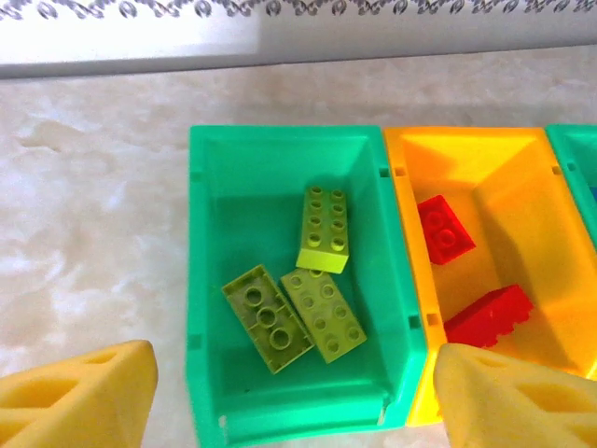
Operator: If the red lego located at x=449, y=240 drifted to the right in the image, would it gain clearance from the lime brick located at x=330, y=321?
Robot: Yes
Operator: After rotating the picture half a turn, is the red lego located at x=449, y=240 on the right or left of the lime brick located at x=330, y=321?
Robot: Left
